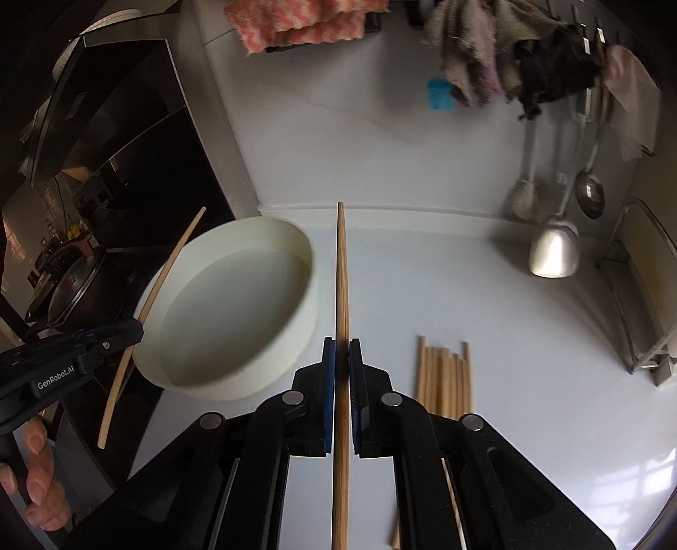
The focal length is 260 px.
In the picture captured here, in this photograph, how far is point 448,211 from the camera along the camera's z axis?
37.8cm

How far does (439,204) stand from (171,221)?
0.536m

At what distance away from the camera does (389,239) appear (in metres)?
0.416

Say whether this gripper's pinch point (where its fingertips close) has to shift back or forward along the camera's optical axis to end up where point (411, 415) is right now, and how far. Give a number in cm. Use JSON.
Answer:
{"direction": "back", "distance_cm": 5.9}

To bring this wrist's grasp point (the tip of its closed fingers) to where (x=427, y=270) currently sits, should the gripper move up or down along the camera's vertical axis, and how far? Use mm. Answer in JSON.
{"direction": "up", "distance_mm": 62}

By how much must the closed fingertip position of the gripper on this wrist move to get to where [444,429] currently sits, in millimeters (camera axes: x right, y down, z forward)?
(32, 7, -61)

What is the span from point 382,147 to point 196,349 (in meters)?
0.385

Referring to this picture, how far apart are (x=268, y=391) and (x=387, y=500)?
0.179 m

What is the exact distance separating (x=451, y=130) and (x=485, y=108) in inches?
2.42

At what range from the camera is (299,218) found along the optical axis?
0.472 meters

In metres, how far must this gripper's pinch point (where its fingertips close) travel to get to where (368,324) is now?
0.191

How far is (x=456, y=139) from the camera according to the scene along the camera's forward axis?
0.292 m

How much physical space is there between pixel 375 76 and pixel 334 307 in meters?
0.321

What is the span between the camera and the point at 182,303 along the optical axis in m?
0.369

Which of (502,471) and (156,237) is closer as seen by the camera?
(502,471)

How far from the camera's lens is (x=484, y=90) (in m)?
0.165

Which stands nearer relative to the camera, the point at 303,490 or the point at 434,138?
the point at 303,490

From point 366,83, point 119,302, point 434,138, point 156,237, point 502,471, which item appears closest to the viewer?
point 502,471

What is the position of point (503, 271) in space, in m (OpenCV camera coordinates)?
(0.242, -0.025, 0.330)

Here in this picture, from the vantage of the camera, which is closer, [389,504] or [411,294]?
[389,504]

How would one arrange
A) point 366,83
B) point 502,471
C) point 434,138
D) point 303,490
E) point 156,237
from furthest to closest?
1. point 156,237
2. point 434,138
3. point 366,83
4. point 303,490
5. point 502,471

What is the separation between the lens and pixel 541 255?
282mm

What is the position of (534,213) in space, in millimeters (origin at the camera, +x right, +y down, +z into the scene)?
(301, -115, 306)

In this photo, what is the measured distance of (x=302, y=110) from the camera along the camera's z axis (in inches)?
12.62

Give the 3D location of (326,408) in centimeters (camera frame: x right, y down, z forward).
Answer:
(-0.4, 3.9, 7.7)

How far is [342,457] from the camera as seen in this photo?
95 millimetres

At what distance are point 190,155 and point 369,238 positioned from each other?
33.4cm
